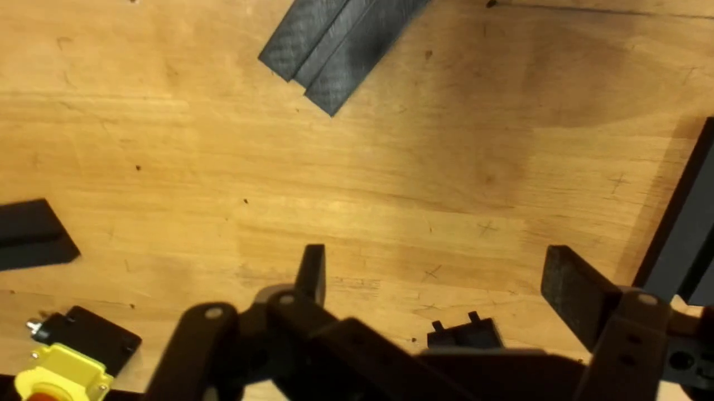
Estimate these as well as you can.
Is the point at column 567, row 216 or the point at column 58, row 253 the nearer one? The point at column 567, row 216.
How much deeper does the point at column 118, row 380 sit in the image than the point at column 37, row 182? Approximately 136 mm.
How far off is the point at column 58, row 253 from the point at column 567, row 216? Approximately 454 mm.
